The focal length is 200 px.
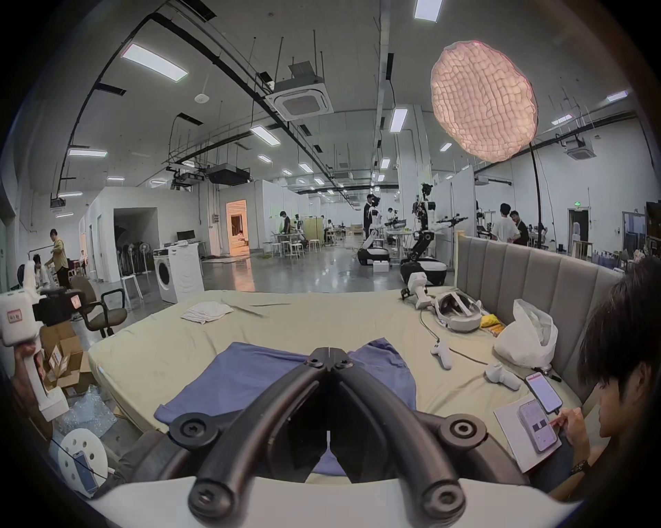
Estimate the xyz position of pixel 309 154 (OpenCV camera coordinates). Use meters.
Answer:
(-0.771, -3.946, 6.319)

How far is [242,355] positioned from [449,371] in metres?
0.71

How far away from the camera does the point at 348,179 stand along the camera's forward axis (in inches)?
300.92

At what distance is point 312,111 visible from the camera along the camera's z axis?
9.914 feet

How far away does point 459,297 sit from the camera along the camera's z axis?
78.0 centimetres

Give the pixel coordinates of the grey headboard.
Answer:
(537, 278)

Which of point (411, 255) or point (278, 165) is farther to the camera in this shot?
point (278, 165)

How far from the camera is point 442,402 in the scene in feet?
1.21

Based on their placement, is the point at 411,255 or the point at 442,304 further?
the point at 411,255

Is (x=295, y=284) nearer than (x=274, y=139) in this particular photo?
Yes

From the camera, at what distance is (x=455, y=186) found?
9.237ft

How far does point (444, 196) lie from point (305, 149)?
15.424 ft

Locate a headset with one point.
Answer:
(455,314)

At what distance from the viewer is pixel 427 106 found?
185.00 inches

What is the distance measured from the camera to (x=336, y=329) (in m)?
0.82

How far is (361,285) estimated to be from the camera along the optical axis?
3008mm

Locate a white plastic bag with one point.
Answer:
(526, 336)

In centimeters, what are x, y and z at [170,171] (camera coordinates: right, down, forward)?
(-588.3, -343.9, 505.8)

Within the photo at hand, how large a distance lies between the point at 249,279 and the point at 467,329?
3765 millimetres

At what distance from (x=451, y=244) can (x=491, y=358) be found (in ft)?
11.19

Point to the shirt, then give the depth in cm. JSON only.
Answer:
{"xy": [250, 372], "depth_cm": 53.4}
